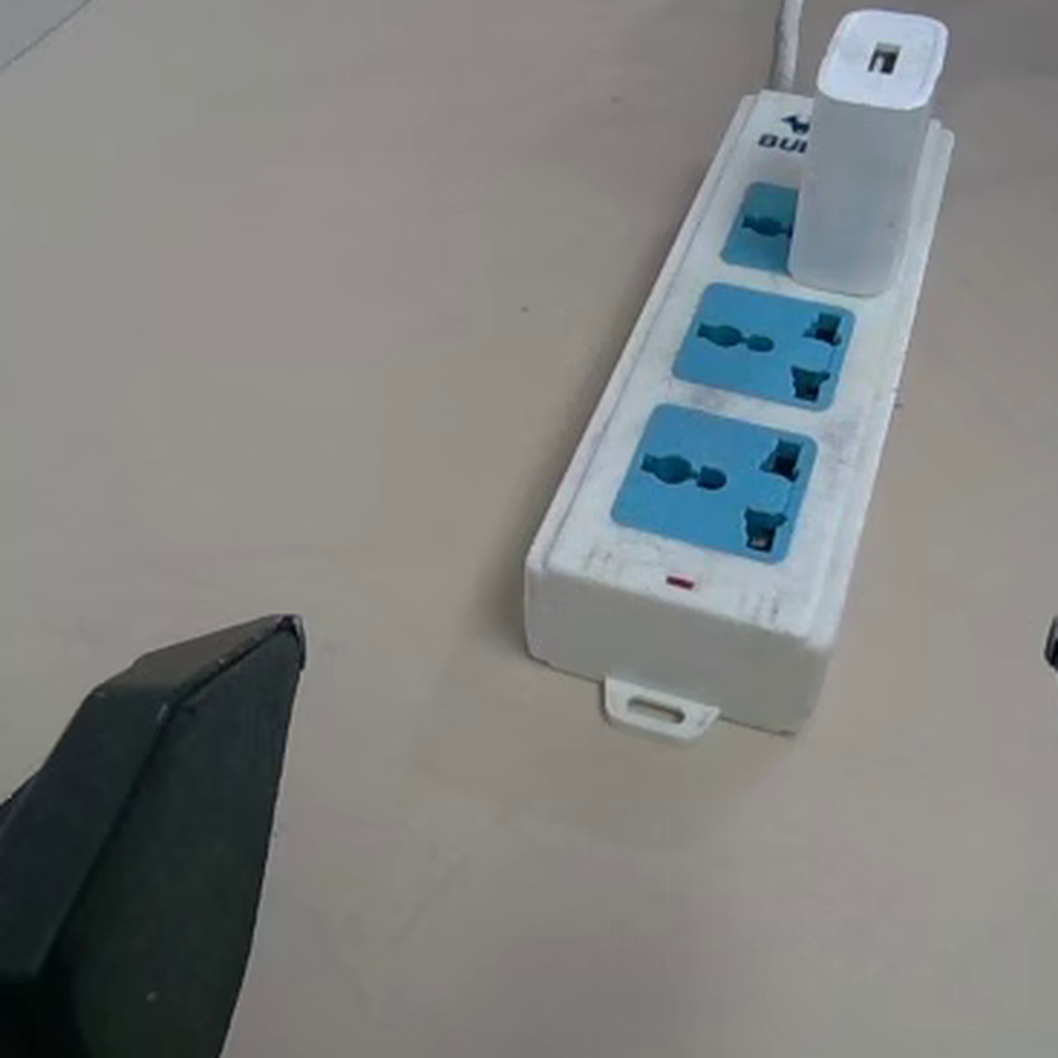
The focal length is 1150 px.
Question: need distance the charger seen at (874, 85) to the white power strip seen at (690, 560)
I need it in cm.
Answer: I get 10.8 centimeters.

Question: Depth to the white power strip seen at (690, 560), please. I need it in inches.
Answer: 8.5 inches.

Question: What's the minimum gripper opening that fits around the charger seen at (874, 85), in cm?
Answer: It measures about 2.3 centimeters.

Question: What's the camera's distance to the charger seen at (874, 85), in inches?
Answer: The charger seen at (874, 85) sits about 9.2 inches away.

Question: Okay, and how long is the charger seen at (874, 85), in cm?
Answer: Somewhere around 6.1 centimeters.

